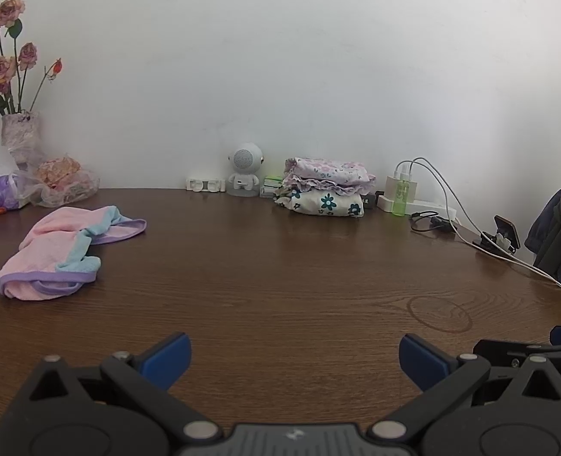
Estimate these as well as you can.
Prompt: Not the pixel distance, the real one: how far is the point at <274, 41> from the point at <30, 336> in cm?
Response: 82.0 centimetres

Prompt: Not the pixel distance, the real one: how far is the point at <397, 45> from the point at <179, 177> in cm?
Response: 71.0 centimetres

Prompt: Not the pixel distance, the real one: how far is the point at <54, 361> from the point at <84, 177> in cm?
Response: 72.2 centimetres

Prompt: Which has the larger depth value, the point at <179, 177> or the point at <54, 361>?
Response: the point at <179, 177>

Prompt: Is the point at <446, 49> located more distant from the camera compared to the point at <84, 177>? (yes/no)
Response: yes

Prompt: What's the distance to the point at <30, 336> from the camera position in cm?
Response: 20.3 centimetres

Prompt: For this image, determine the depth of the point at <274, 41>. I need it in cm.
Response: 74.6 centimetres

Prompt: Range to the point at <397, 45> in cm?
Response: 76.3 centimetres

